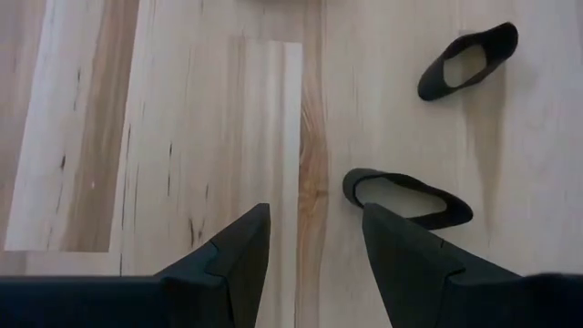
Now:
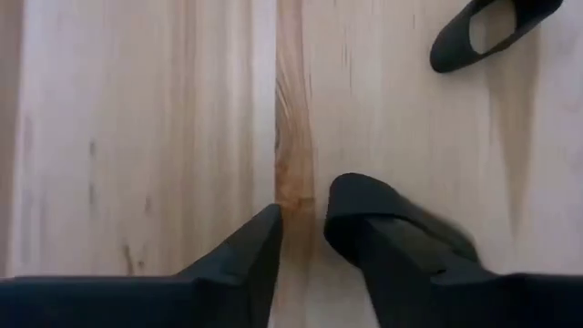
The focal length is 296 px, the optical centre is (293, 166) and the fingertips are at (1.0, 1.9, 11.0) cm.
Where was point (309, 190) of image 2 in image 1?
[324, 184]
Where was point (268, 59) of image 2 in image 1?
[296, 89]
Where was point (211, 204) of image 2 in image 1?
[252, 192]
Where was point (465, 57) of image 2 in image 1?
[443, 90]
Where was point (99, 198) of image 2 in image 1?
[174, 185]
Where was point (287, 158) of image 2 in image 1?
[308, 160]
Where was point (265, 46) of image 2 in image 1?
[294, 81]
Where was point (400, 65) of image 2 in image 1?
[394, 95]
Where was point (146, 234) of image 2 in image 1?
[205, 213]
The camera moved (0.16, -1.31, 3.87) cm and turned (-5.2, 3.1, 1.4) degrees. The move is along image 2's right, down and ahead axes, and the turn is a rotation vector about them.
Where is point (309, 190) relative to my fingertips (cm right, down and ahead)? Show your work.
In image 1: (324, 184)
Lens distortion: small
With the camera's turn undone = (324, 184) rotated by (5.2, -3.1, -1.4) degrees = (308, 157)
Parallax in y = 157 - 190 = -33 px
Pixels from centre = 157 - 166 = -9 px
Depth = (focal length * move down - pixels from centre * move ahead) / parallax = (296 * (-1.31) - (-9) * 3.87) / (-33) = (-387.76 - (-34.83)) / (-33) = -352.93 / (-33) = 10.7 cm
Right of the camera = (x - centre x) * depth / focal length = (309 - 293) * 10.7 / 296 = 0.6 cm
Down from the camera = (y - centre y) * depth / focal length = (190 - 166) * 10.7 / 296 = 0.9 cm
Offset = (right, down, depth) - fingertips = (0.6, 0.9, 10.7) - (1.0, 1.9, 11.0) = (-0.4, -1.0, -0.3) cm
Between the fingers? maybe
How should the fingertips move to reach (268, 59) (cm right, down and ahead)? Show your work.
In image 1: (296, 89)
Lens distortion: small
With the camera's turn undone = (296, 89) rotated by (5.2, -3.1, -1.4) degrees = (278, 60)
Parallax in x = 278 - 268 = 10 px
Pixels from centre = 278 - 293 = -15 px
Depth = (focal length * move right - pixels from centre * move ahead) / parallax = (296 * 0.16 - (-15) * 3.87) / 10 = (47.36 - (-58.05)) / 10 = 105.41 / 10 = 10.5 cm
Right of the camera = (x - centre x) * depth / focal length = (268 - 293) * 10.5 / 296 = -0.9 cm
Down from the camera = (y - centre y) * depth / focal length = (59 - 166) * 10.5 / 296 = -3.8 cm
Offset = (right, down, depth) - fingertips = (-0.9, -3.8, 10.5) - (1.0, 1.9, 11.0) = (-1.9, -5.7, -0.5) cm
Between the fingers? no
